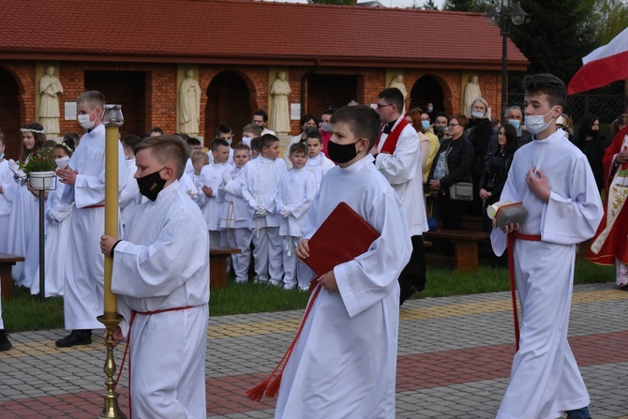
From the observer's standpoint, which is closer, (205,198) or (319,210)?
(319,210)

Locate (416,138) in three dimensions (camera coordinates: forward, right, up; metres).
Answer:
(10.89, 0.98, 0.68)

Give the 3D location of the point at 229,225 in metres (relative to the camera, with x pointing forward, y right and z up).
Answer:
(14.65, -1.09, -0.20)

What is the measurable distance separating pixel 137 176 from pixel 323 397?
1.54 metres

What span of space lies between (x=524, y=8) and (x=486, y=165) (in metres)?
32.6

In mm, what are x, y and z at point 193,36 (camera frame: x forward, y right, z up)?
(30375, -3204, 4612)

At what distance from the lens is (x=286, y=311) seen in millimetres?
11750

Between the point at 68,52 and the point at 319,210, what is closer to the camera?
the point at 319,210

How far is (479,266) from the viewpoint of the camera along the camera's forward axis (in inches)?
595

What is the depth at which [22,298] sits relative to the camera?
489 inches

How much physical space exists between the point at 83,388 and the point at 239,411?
1.33m

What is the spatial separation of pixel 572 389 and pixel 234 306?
518 cm

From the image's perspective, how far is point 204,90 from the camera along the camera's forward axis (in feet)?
102

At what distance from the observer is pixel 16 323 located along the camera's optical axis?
10.8 m

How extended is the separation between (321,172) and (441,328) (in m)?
3.86

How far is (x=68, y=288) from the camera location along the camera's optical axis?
33.0 feet

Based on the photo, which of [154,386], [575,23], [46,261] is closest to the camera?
[154,386]

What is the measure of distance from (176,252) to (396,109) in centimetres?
535

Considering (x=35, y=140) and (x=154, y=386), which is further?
(x=35, y=140)

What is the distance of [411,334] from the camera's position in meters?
10.5

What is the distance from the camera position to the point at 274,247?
1418cm

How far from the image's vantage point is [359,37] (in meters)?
33.5

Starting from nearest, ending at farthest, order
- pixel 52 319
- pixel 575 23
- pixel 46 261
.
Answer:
pixel 52 319 → pixel 46 261 → pixel 575 23
